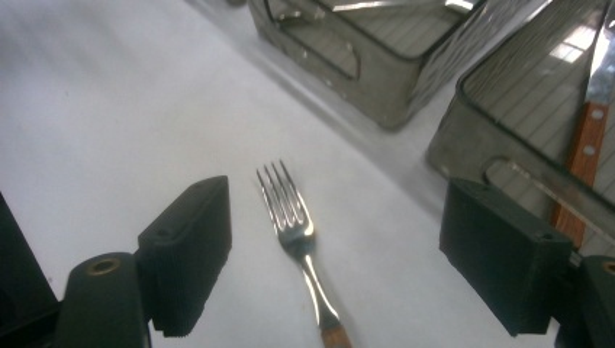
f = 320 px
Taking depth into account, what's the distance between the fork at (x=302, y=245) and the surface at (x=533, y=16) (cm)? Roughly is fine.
approximately 17 centimetres
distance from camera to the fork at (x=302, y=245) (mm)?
approximately 201 millimetres
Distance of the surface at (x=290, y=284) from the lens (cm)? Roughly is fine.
approximately 20 centimetres
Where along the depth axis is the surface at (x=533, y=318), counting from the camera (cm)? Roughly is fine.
approximately 7 centimetres
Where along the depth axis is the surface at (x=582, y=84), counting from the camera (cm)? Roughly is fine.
approximately 22 centimetres
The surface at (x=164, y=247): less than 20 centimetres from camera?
yes
